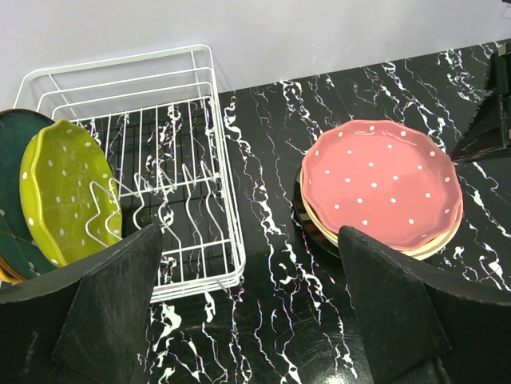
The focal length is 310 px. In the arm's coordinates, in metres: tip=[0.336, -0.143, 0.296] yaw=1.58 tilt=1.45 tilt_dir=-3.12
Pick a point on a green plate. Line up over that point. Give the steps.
Green plate: pixel (20, 124)
Spot straight below the gripper: (265, 336)
Error right in the picture ≈ -0.269 m
Error up in the picture ≈ 0.185 m
Picture right, in the arm's axes = (cos(yaw), sin(yaw)) = (cos(1.58), sin(1.58)) = (-0.009, 1.000)
Picture up, in the arm's axes = (-sin(yaw), cos(yaw)) = (-1.000, -0.009)
Move = error right * picture right + error up * picture up = -0.269 * (-0.009, 1.000) + 0.185 * (-1.000, -0.009) = (-0.183, -0.271) m
Target = tip + move = (0.336, -0.143) + (-0.183, -0.271) = (0.153, -0.414) m
Length of the move = sqrt((-0.183)^2 + (-0.271)^2) = 0.327 m
Lined up before moving (within 0.02 m)? 0.327 >= 0.02, so no
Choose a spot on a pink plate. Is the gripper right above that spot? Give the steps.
Pink plate: pixel (378, 178)
Spot straight below the gripper: (265, 336)
Error right in the picture ≈ 0.154 m
Error up in the picture ≈ 0.181 m
Picture right, in the arm's axes = (cos(yaw), sin(yaw)) = (cos(1.58), sin(1.58)) = (-0.009, 1.000)
Picture up, in the arm's axes = (-sin(yaw), cos(yaw)) = (-1.000, -0.009)
Move = error right * picture right + error up * picture up = 0.154 * (-0.009, 1.000) + 0.181 * (-1.000, -0.009) = (-0.182, 0.152) m
Target = tip + move = (0.336, -0.143) + (-0.182, 0.152) = (0.154, 0.009) m
Length of the move = sqrt((-0.182)^2 + 0.152^2) = 0.237 m
Lined up (within 0.02 m)? 0.237 >= 0.02, so no
